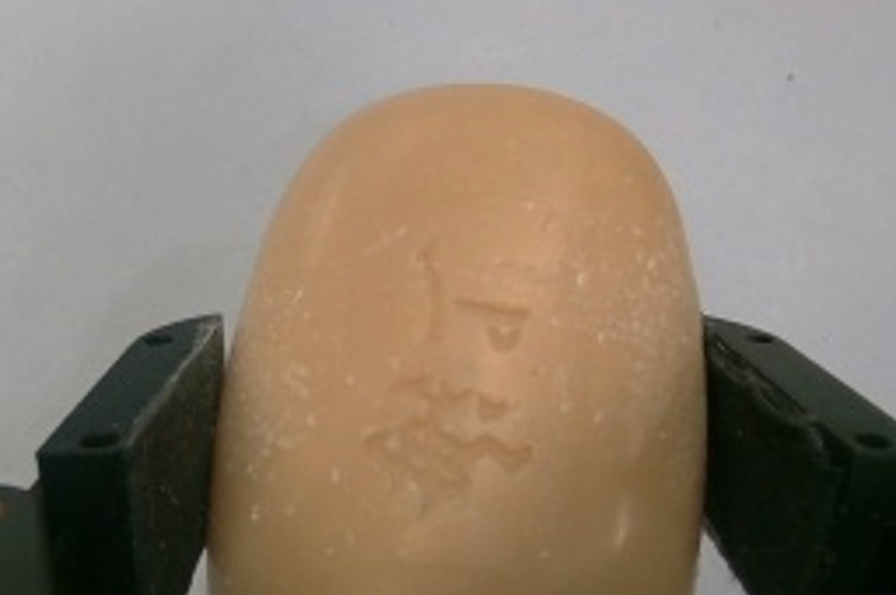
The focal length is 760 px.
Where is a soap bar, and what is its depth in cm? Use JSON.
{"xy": [460, 428], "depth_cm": 7.7}
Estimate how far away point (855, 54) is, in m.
0.168
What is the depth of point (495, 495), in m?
0.076
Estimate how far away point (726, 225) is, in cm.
16.0
